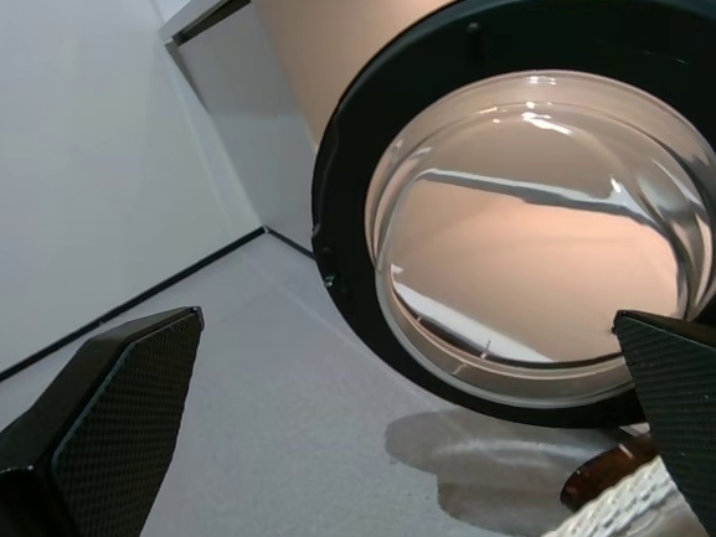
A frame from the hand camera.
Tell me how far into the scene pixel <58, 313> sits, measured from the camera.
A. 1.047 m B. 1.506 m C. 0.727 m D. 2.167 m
B.
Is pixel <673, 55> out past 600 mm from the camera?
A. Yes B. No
B.
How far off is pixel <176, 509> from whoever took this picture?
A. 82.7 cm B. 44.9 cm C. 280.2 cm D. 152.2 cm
A.
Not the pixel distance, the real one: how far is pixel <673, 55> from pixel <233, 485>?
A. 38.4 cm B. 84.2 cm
B.
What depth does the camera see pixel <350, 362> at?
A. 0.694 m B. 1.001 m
B.
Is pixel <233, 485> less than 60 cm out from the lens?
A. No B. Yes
A.
